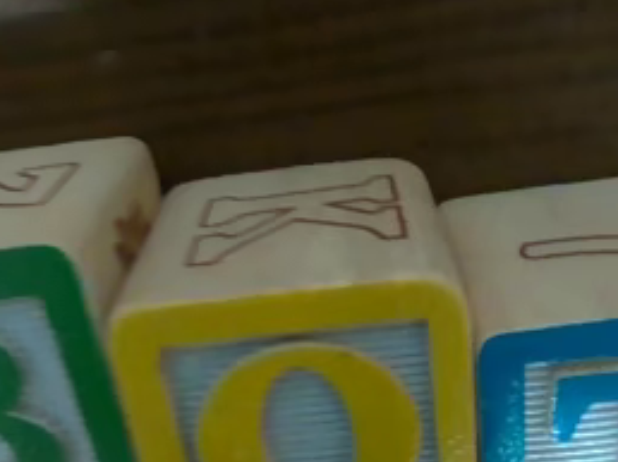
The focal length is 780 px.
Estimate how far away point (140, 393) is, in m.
0.067
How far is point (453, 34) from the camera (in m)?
0.082
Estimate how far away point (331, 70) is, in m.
0.084
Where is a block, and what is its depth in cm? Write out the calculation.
Pixel: (291, 317)
Endpoints: (120, 384), (470, 345)
Size in the image = √((470 - 120)² + (384 - 345)²) = 352 px
True size ≈ 3.0 cm
Distance = focal length × true size / size in the image = 780 × 3.0 / 352 = 6.6 cm
